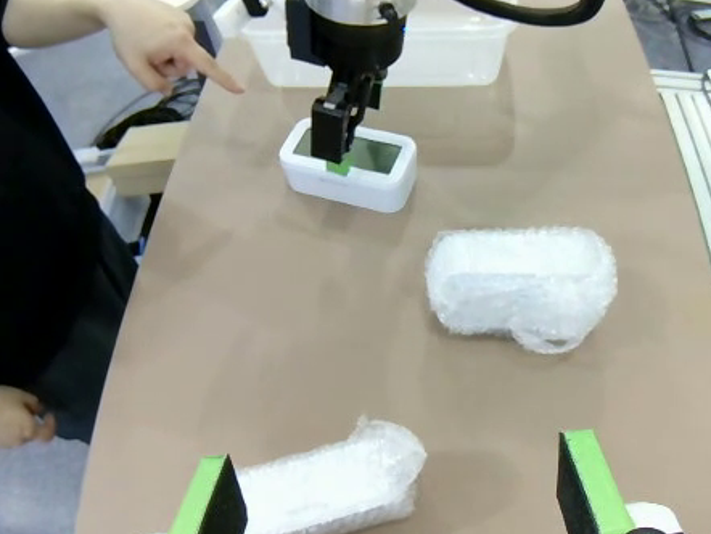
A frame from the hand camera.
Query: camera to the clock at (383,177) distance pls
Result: 0.567 metres.
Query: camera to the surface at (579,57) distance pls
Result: 0.705 metres.
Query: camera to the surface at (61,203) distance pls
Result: 0.649 metres.
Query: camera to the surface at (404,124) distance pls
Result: 0.668 metres.
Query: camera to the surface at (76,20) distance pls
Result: 0.534 metres.
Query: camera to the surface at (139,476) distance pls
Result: 0.480 metres.
